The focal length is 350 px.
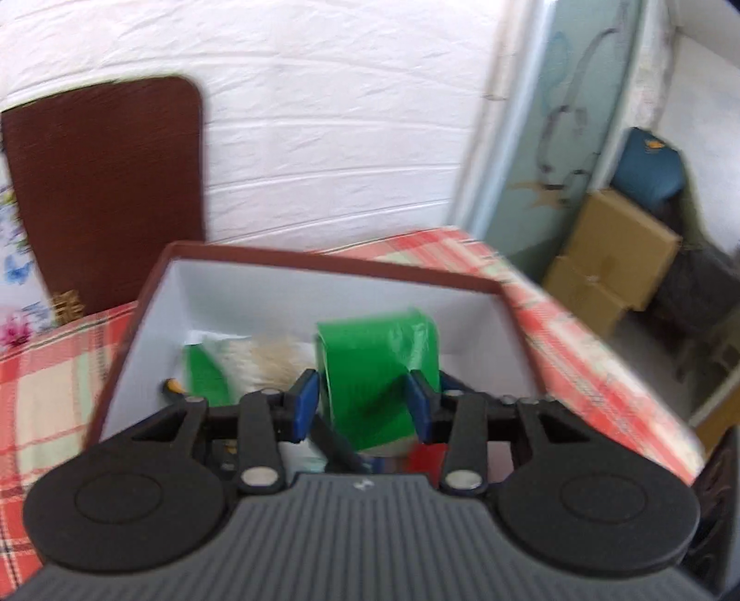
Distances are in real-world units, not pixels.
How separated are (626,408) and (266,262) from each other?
436 mm

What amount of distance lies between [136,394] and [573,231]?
1282 mm

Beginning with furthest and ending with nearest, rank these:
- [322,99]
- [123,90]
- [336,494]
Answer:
[322,99]
[123,90]
[336,494]

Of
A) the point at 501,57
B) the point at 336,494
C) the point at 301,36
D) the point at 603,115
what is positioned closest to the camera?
the point at 336,494

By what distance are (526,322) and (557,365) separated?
0.237 feet

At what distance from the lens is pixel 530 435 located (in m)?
0.072

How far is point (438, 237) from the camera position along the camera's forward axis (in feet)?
1.762

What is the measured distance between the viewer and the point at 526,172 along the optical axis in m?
0.720

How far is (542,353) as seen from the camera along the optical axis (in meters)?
0.371

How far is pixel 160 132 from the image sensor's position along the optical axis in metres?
0.254

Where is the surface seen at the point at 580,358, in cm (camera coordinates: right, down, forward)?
(28.3, 7.9, 37.4)

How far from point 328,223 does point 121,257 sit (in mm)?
287

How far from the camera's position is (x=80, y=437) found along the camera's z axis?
19.7 cm

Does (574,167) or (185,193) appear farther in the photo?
(574,167)

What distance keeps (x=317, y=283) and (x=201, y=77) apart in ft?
0.775

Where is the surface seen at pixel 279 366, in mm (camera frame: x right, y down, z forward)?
(-61, 53, 252)

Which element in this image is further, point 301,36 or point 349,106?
point 349,106

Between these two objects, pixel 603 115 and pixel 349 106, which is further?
pixel 603 115

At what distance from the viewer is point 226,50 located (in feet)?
0.841

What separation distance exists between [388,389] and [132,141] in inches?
11.84

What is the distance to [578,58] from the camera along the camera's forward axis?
565mm

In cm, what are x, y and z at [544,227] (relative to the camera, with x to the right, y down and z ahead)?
(60.5, -22.8, 100.0)

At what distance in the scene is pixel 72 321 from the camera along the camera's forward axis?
28.3 cm
